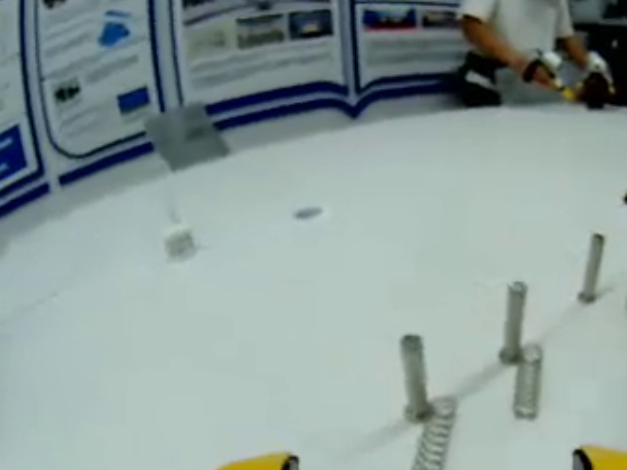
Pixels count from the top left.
* **point (320,62) camera distance (feet):** 7.1
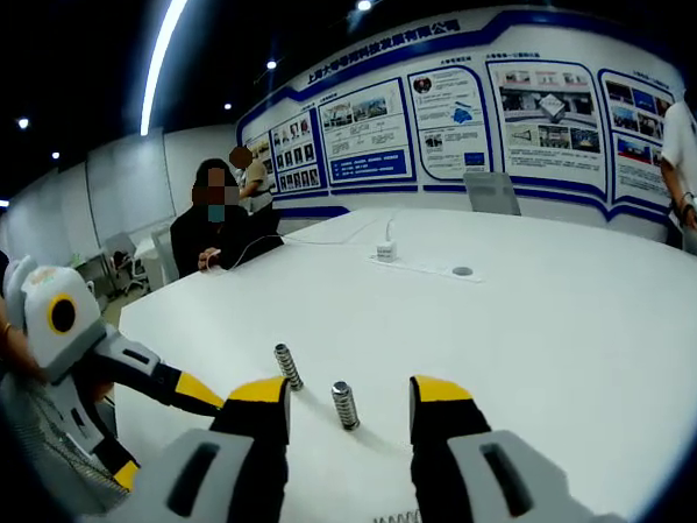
* **point (311,275) camera distance (feet):** 1.7
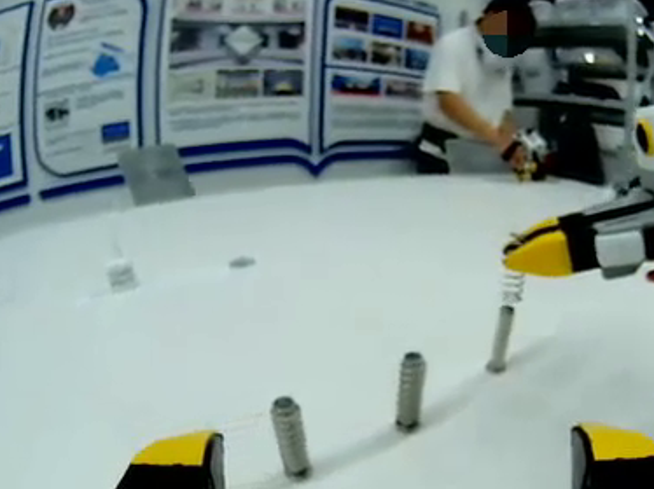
* **point (263,177) camera distance (feet):** 7.5
